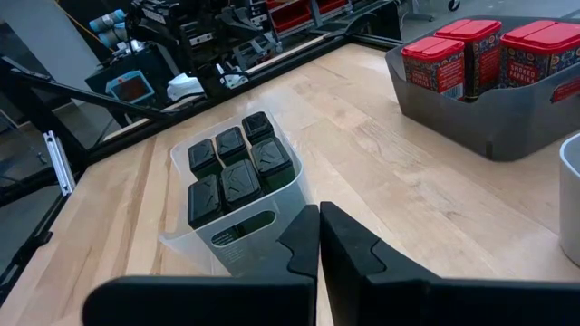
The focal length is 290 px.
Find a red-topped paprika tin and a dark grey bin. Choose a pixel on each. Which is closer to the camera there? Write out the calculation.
Red-topped paprika tin: at (433, 62), depth ≈ 32.1 cm
Dark grey bin: at (506, 125), depth ≈ 25.3 cm
Compare the depths: 25.3 < 32.1
Answer: dark grey bin
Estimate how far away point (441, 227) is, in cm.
25.1
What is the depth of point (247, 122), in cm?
35.2
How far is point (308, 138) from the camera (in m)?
0.45
